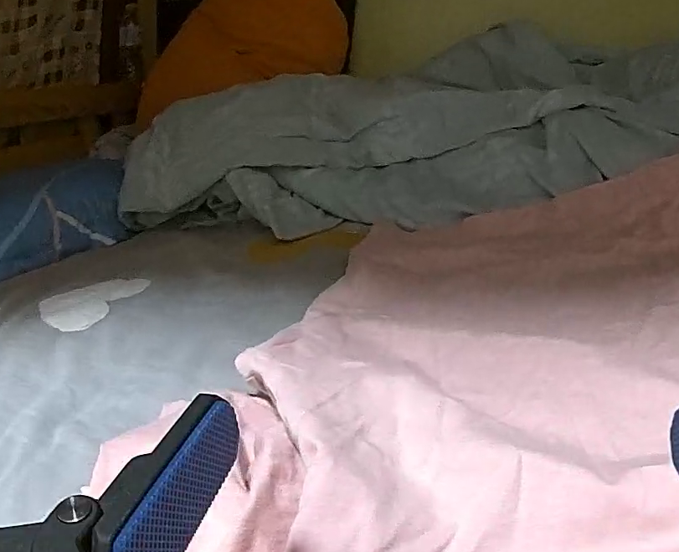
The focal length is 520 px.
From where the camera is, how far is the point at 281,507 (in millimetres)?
176

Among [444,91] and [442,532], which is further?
[444,91]

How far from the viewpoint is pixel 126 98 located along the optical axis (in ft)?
3.582

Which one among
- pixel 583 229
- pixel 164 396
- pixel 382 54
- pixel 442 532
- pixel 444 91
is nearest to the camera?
pixel 442 532

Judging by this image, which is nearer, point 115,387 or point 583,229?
point 115,387

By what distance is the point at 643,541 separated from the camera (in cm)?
13.6

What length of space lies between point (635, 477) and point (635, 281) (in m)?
0.250

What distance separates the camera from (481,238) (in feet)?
1.714

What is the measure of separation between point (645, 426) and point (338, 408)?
0.456ft

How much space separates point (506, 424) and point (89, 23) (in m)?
1.177

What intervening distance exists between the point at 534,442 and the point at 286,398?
0.107 meters

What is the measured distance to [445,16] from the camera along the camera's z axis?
38.31 inches

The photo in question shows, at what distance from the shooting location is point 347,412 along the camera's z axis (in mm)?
207

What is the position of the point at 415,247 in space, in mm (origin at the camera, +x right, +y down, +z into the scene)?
(76, -28, 509)

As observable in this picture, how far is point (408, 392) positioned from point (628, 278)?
25.7cm

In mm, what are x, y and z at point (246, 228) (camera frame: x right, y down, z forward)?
(-119, -59, 643)

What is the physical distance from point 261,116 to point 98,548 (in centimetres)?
68.6

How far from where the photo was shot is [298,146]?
2.196ft

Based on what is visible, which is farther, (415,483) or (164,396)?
(164,396)

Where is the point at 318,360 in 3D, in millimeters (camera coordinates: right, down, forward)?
(-11, 43, 261)

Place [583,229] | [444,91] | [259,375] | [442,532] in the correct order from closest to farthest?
[442,532]
[259,375]
[583,229]
[444,91]

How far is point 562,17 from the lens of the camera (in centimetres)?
90.0

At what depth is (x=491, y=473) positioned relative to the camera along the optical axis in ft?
0.572
